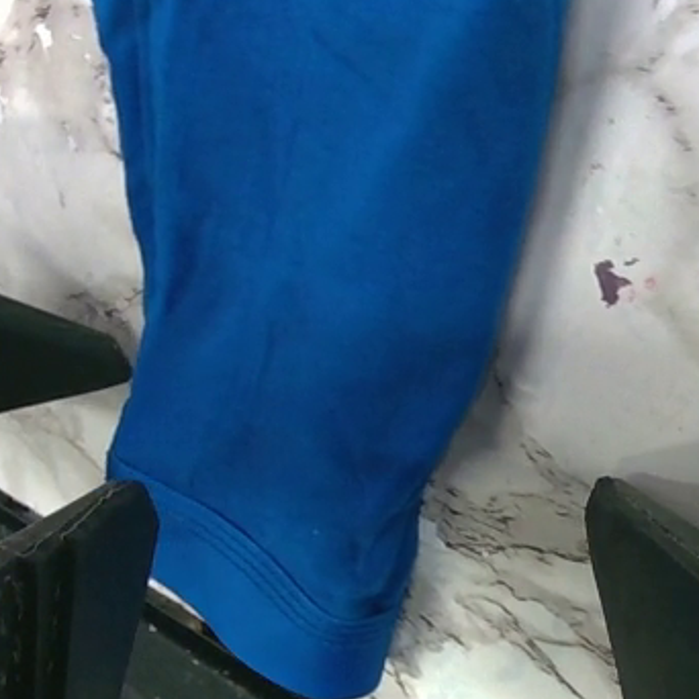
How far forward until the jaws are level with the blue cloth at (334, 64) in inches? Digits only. 2
